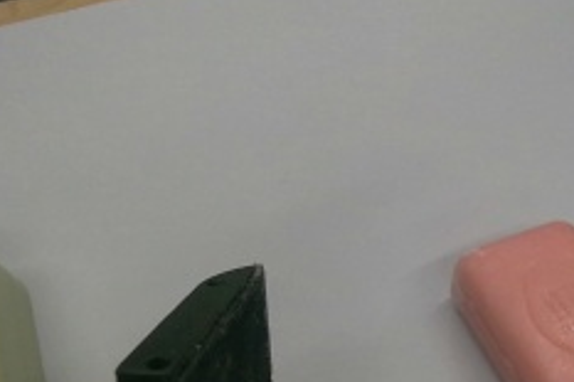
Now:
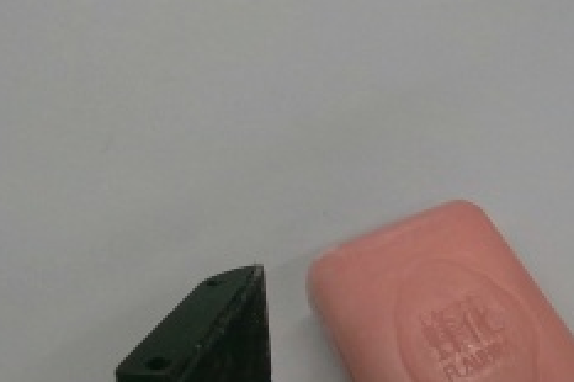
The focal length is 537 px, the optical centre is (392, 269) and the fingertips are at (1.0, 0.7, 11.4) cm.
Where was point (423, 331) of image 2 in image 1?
[545, 303]
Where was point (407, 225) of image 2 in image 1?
[526, 235]
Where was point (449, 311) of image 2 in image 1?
[561, 291]
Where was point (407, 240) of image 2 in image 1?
[527, 244]
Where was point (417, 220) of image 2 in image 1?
[532, 232]
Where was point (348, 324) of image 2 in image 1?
[491, 297]
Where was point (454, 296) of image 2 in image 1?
[563, 282]
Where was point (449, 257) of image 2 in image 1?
[557, 257]
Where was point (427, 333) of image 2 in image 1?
[547, 304]
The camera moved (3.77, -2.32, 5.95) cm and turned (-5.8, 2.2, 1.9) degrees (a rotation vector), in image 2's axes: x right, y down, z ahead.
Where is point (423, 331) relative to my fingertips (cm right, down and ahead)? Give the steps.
In image 1: (545, 303)
Lens distortion: small
Corrected for the turn = (545, 303) rotated by (5.8, -2.2, -1.9) degrees = (523, 244)
Disparity in x = 523 − 423 = 100 px
Pixels from centre = 523 − 392 = 131 px
Depth = (focal length × move right − pixels from centre × move ahead) / disparity = (537 × 3.77 − 131 × 5.95) / 100 = (2024.49 − 779.45) / 100 = 1245.04 / 100 = 12.5 cm
Right of the camera = (x − centre x) × depth / focal length = (423 − 392) × 12.5 / 537 = 0.7 cm
Down from the camera = (y − centre y) × depth / focal length = (331 − 269) × 12.5 / 537 = 1.4 cm
From the fingertips = (right, down, depth) − fingertips = (0.7, 1.4, 12.5) − (1.0, 0.7, 11.4) = (-0.3, 0.7, 1.1) cm
If I closed now, would that point be between the fingertips? maybe
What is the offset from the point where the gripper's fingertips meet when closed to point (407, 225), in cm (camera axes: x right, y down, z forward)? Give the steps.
In image 1: (526, 235)
Lens distortion: small
Corrected for the turn = (526, 235) rotated by (5.8, -2.2, -1.9) degrees = (504, 176)
Disparity in x = 504 − 407 = 97 px
Pixels from centre = 504 − 392 = 112 px
Depth = (focal length × move right − pixels from centre × move ahead) / disparity = (537 × 3.77 − 112 × 5.95) / 97 = (2024.49 − 666.4) / 97 = 1358.09 / 97 = 14.0 cm
Right of the camera = (x − centre x) × depth / focal length = (407 − 392) × 14.0 / 537 = 0.4 cm
Down from the camera = (y − centre y) × depth / focal length = (225 − 269) × 14.0 / 537 = -1.1 cm
From the fingertips = (right, down, depth) − fingertips = (0.4, -1.1, 14.0) − (1.0, 0.7, 11.4) = (-0.6, -1.8, 2.6) cm
If I closed now, would that point be between the fingertips? no
